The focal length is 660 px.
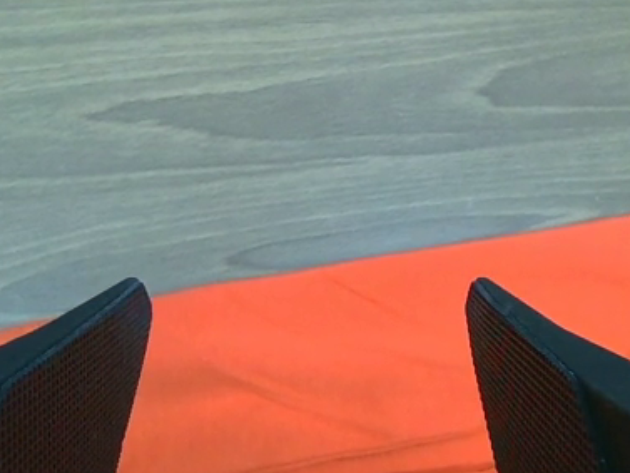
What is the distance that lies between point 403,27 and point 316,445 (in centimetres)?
20.9

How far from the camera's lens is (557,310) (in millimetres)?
299

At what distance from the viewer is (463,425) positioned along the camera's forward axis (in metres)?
0.27

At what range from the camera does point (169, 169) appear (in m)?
0.28

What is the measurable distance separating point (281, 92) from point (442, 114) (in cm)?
8.1

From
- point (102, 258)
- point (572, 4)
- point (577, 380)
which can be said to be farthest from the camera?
point (572, 4)

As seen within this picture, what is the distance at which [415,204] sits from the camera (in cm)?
30.5

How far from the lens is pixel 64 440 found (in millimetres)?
105

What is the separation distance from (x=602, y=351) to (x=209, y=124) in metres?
0.23

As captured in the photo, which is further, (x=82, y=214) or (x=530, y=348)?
(x=82, y=214)

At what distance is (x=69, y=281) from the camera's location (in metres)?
0.26

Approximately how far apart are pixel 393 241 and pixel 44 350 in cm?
21.0

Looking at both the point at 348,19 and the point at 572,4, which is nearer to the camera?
the point at 348,19

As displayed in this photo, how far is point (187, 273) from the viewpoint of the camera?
0.27 meters

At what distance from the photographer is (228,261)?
278 millimetres

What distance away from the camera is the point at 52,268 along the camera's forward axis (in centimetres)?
26.2

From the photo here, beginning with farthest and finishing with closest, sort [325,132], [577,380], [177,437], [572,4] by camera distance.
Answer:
1. [572,4]
2. [325,132]
3. [177,437]
4. [577,380]

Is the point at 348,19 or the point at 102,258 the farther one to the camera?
the point at 348,19

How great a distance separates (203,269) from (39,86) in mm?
108

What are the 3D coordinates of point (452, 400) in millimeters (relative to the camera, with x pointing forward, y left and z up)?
(276, -58, -69)

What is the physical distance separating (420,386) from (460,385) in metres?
0.02

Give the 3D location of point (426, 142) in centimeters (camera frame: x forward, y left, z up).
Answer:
(31.6, -5.5, 4.6)

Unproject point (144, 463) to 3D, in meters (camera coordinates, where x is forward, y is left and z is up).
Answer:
(0.239, 0.061, -0.082)
